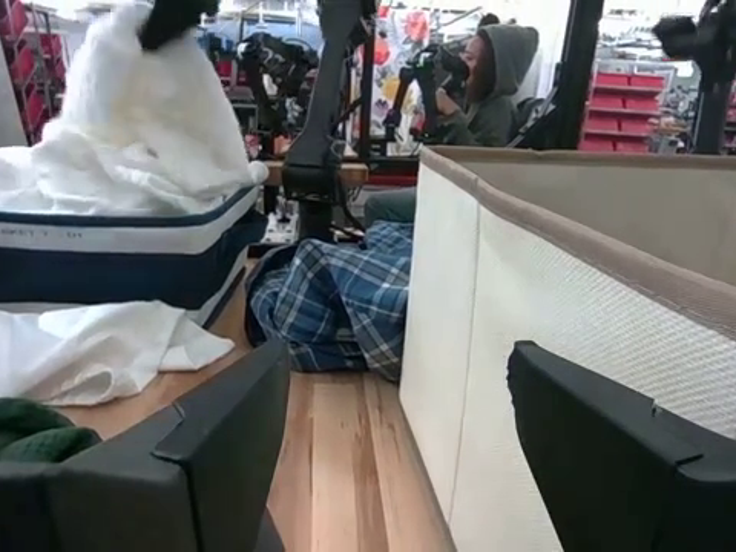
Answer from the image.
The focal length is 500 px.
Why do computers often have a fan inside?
The fan moves air over hot parts such as the processor to keep them from overheating.
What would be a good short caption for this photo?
Robot gripper among laundry and bins
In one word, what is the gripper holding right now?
Nothing
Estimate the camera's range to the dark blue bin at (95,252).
about 46.1 centimetres
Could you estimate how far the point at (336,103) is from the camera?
about 69.4 centimetres
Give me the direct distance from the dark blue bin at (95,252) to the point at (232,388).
about 45.0 centimetres
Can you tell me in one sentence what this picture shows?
A gripper's two dark fingers reach over a wooden surface with fabric bins and piles of cloth, while a person in a hooded top sits among robotic equipment in the background.
